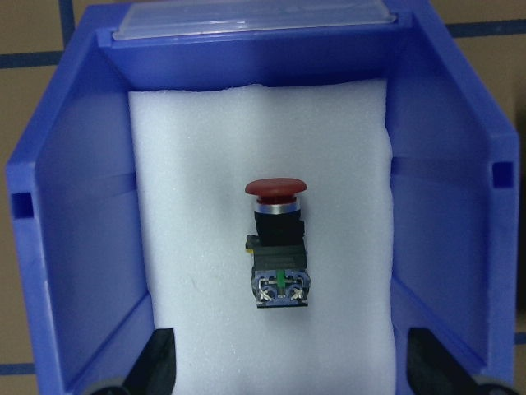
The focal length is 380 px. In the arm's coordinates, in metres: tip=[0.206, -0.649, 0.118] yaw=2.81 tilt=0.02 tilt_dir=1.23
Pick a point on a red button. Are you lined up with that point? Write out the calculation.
Red button: pixel (279, 239)
Going straight down, the gripper lands at: (285, 276)
Gap right in the image ≈ -0.004 m
Gap up in the image ≈ 0.023 m
Image right, in the arm's axes = (cos(yaw), sin(yaw)) = (cos(2.81), sin(2.81)) = (-0.946, 0.326)
Image up, in the arm's axes = (-sin(yaw), cos(yaw)) = (-0.326, -0.946)
Move = gap right * image right + gap up * image up = -0.004 * (-0.946, 0.326) + 0.023 * (-0.326, -0.946) = (-0.004, -0.023) m
Goal = tip + move = (0.206, -0.649) + (-0.004, -0.023) = (0.202, -0.672) m
Distance to move = sqrt((-0.004)^2 + (-0.023)^2) = 0.023 m
Lined up (within 0.02 m)? 0.023 >= 0.02, so no
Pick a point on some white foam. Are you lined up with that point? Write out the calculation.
White foam: pixel (188, 180)
Going straight down, the gripper lands at: (285, 276)
Gap right in the image ≈ -0.063 m
Gap up in the image ≈ 0.058 m
Image right, in the arm's axes = (cos(yaw), sin(yaw)) = (cos(2.81), sin(2.81)) = (-0.946, 0.326)
Image up, in the arm's axes = (-sin(yaw), cos(yaw)) = (-0.326, -0.946)
Move = gap right * image right + gap up * image up = -0.063 * (-0.946, 0.326) + 0.058 * (-0.326, -0.946) = (0.041, -0.075) m
Goal = tip + move = (0.206, -0.649) + (0.041, -0.075) = (0.247, -0.724) m
Distance to move = sqrt(0.041^2 + (-0.075)^2) = 0.085 m
Lined up (within 0.02 m)? 0.085 >= 0.02, so no
